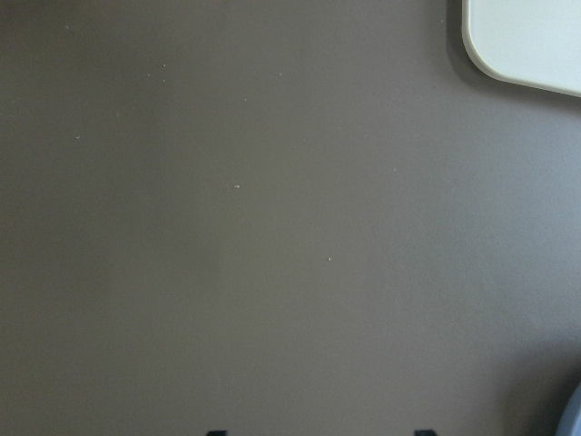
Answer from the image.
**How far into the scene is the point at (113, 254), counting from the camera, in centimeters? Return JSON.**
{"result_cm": 24.1}

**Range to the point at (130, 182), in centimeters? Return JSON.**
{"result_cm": 24.7}

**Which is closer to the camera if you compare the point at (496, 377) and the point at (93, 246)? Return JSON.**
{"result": "point at (93, 246)"}

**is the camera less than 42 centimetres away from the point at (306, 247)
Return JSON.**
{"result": true}

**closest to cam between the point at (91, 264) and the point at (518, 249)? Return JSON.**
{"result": "point at (91, 264)"}

